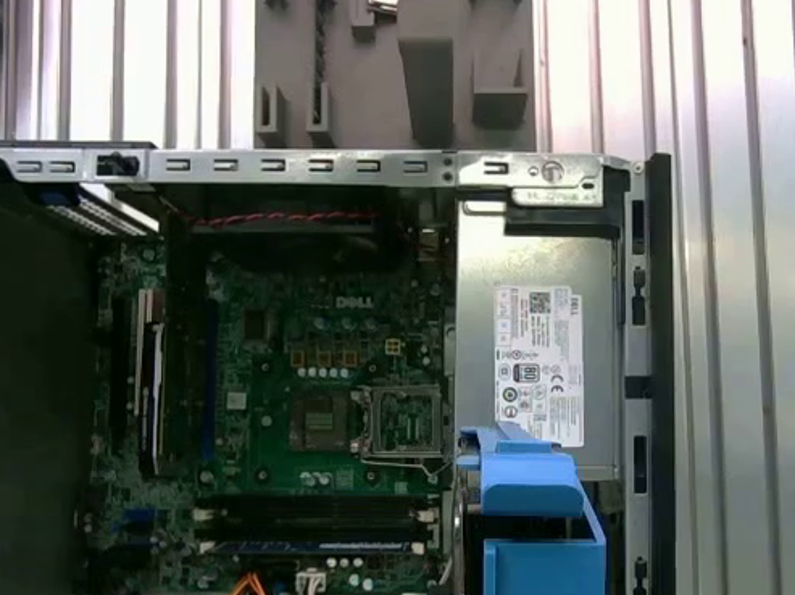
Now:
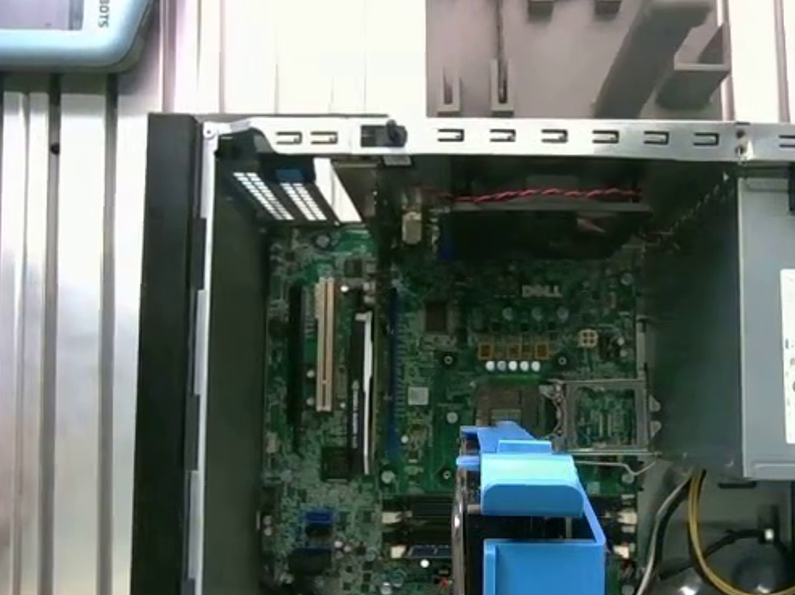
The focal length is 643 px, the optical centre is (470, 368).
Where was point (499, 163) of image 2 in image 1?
[230, 189]
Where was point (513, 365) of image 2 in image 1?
[323, 372]
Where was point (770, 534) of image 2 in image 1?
hidden
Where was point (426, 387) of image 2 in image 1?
[244, 393]
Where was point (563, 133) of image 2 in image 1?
[282, 162]
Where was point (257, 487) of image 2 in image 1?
[79, 487]
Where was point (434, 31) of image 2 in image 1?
[263, 54]
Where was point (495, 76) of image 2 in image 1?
[311, 98]
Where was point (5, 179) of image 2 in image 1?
out of view
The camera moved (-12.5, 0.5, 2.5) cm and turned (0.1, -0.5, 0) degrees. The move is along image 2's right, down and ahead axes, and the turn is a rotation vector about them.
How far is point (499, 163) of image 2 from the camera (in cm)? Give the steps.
Match in image 1: (230, 189)
Lens distortion: small
Without the rotation = (230, 189) rotated by (-0.1, 0.5, 0) degrees = (236, 191)
Parallax in x = 236 - 499 = -263 px
Pixels from centre = 236 - 470 = -234 px
Depth = (focal length * move right - pixels from centre * move ahead) / parallax = (643 * (-12.5) - (-234) * 2.5) / (-263) = (-8037.5 - (-585)) / (-263) = -7452.5 / (-263) = 28.3 cm
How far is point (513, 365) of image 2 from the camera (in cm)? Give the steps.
Match in image 1: (323, 372)
Lens distortion: small
Without the rotation = (323, 372) rotated by (-0.1, 0.5, 0) degrees = (329, 373)
Parallax in x = 329 - 513 = -184 px
Pixels from centre = 329 - 470 = -141 px
Depth = (focal length * move right - pixels from centre * move ahead) / parallax = (643 * (-12.5) - (-141) * 2.5) / (-184) = (-8037.5 - (-352.5)) / (-184) = -7685 / (-184) = 41.8 cm
